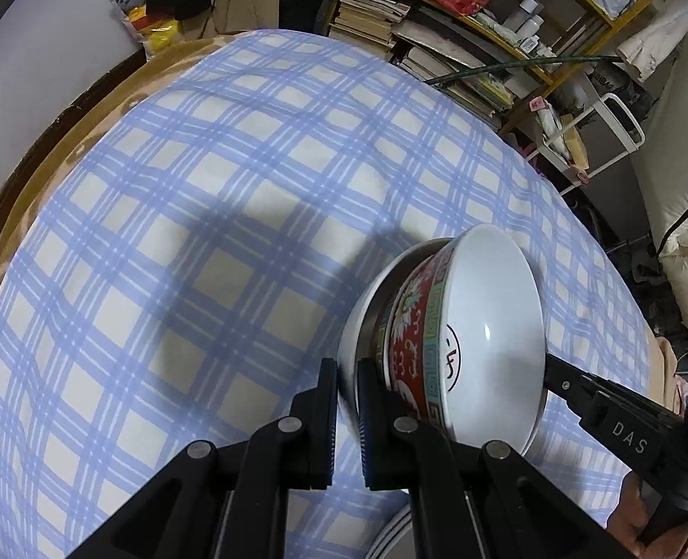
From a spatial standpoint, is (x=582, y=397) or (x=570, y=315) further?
(x=570, y=315)

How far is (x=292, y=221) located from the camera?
190mm

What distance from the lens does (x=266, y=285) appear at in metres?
0.17

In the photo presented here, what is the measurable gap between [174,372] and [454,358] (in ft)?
0.54

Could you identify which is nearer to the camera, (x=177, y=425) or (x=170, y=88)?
(x=177, y=425)

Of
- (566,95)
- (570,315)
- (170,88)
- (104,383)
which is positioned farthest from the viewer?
(566,95)

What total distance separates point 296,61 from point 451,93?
766 mm

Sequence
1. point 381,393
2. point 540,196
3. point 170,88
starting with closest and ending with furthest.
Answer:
point 381,393
point 170,88
point 540,196

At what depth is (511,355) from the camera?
6.15 inches

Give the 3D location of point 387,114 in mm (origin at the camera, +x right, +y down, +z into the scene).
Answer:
(42, -162, 256)

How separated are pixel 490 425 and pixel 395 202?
17.2 centimetres

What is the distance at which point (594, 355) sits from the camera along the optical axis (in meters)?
0.26

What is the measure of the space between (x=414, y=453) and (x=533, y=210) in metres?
0.32

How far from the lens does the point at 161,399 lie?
14.0 cm

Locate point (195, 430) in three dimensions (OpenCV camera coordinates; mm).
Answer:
(-87, 86, 141)

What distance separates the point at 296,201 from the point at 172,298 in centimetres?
10.3

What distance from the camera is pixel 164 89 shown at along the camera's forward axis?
21.2cm

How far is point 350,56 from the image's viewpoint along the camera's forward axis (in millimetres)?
284

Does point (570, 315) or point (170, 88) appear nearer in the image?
point (170, 88)

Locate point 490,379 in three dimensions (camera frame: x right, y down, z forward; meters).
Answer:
(0.089, 0.060, 0.158)

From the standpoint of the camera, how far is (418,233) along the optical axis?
223 mm

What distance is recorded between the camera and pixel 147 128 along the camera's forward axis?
0.621 ft

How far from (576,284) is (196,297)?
1.293 feet
